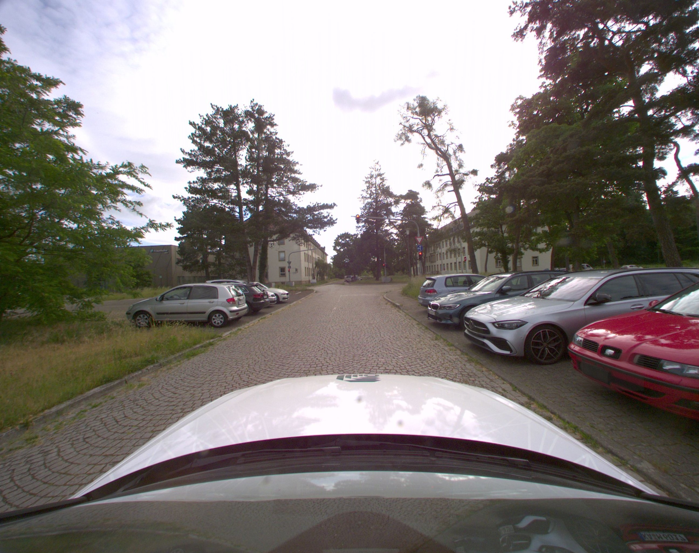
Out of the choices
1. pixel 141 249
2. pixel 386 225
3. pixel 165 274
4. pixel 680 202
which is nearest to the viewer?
pixel 141 249

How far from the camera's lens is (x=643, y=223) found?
10280 mm

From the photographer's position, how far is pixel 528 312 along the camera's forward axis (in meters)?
4.47

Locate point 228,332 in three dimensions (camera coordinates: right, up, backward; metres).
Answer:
(-4.01, -1.80, -8.36)

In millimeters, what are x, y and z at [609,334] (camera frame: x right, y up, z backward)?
(2949, -680, -3028)

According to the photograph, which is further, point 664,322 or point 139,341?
point 139,341

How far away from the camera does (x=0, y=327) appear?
7911 mm

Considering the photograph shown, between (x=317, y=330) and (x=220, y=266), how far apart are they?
48.7 meters

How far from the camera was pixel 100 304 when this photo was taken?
9.28 m

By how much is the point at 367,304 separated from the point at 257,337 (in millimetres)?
7732

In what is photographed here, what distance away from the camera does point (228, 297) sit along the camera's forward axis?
9.02 metres

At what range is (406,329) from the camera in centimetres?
747

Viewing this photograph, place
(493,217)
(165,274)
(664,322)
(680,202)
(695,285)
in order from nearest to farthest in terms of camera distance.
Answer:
(664,322)
(695,285)
(680,202)
(493,217)
(165,274)

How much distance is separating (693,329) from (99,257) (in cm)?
1293

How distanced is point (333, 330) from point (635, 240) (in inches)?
470

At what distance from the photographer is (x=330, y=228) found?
111 ft

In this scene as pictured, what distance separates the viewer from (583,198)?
9621 millimetres

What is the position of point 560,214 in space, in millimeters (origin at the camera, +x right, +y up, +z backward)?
(17619, 5091, -22355)

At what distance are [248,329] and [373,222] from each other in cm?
4491

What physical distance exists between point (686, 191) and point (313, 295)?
22.0 m

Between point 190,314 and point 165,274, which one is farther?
point 165,274

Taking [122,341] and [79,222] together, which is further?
[79,222]

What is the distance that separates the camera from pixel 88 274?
32.8 feet
